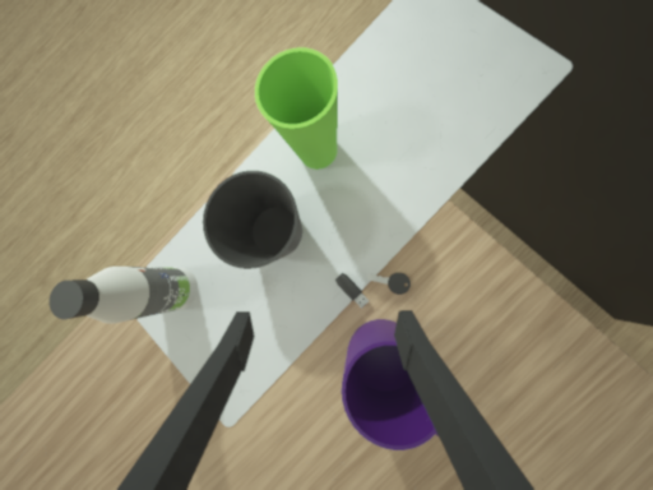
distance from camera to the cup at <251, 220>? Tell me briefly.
Roughly 12.2 in from the viewpoint.
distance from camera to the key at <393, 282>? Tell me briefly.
Roughly 11.3 in from the viewpoint.
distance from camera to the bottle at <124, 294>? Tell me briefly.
Roughly 8.9 in from the viewpoint.
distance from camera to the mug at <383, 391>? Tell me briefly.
Roughly 11.0 in from the viewpoint.
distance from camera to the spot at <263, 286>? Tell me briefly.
Roughly 12.2 in from the viewpoint.
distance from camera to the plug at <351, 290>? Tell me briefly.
Roughly 11.3 in from the viewpoint.
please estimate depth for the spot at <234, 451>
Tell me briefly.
11.7 in, roughly.
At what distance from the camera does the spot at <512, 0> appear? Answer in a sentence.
The camera is 16.8 in from the spot at <512, 0>.
